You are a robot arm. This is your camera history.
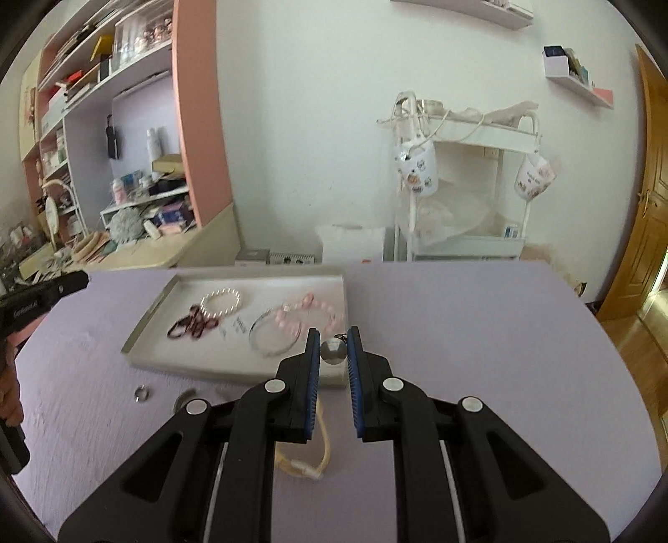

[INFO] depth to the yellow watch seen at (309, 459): 18 cm.
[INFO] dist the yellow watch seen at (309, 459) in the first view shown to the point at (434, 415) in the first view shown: 18 cm.
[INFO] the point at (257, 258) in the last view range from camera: 70 cm.
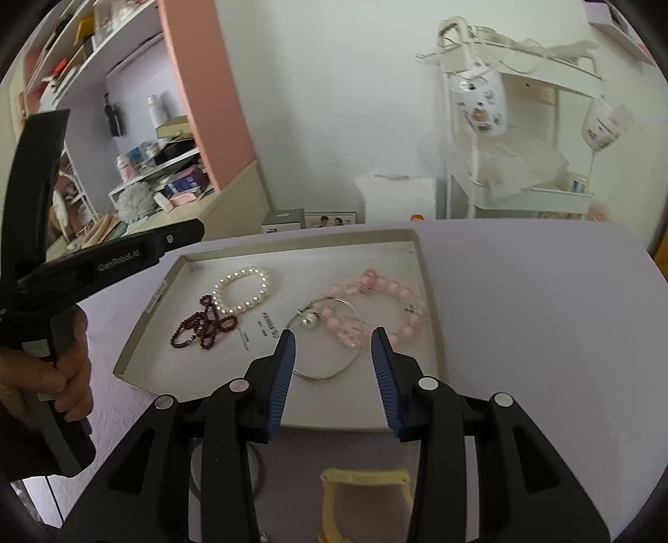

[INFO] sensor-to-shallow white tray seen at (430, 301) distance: 20 cm.
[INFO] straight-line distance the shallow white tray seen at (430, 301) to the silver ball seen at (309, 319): 10 cm.
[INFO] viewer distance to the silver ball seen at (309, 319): 22 cm.
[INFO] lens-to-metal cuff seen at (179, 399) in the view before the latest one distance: 22 cm.
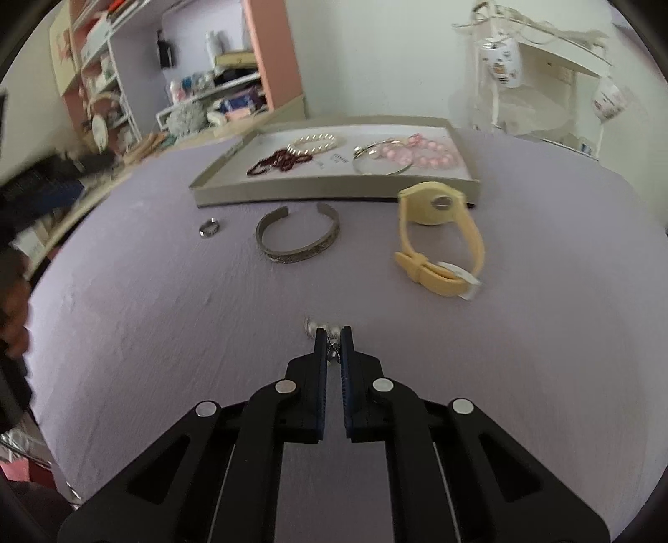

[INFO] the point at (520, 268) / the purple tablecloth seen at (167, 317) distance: 27 cm.
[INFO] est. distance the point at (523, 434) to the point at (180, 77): 130 cm.
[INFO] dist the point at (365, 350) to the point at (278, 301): 7 cm.
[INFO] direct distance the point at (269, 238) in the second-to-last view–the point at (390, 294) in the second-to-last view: 20 cm.
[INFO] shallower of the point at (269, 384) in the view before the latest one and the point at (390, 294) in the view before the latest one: The point at (269, 384) in the view before the latest one.
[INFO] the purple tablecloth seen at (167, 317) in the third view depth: 17 cm.
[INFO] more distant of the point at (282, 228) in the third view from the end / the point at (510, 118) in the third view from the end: The point at (282, 228) in the third view from the end.
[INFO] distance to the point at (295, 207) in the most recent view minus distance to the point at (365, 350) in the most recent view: 10 cm.
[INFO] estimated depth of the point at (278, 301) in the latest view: 17 cm.
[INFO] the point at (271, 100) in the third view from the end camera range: 69 cm.
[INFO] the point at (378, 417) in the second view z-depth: 15 cm.
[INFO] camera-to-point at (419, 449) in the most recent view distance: 5 cm.
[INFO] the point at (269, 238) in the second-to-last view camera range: 35 cm.
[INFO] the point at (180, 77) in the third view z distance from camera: 69 cm.
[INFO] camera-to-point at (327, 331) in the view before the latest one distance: 21 cm.
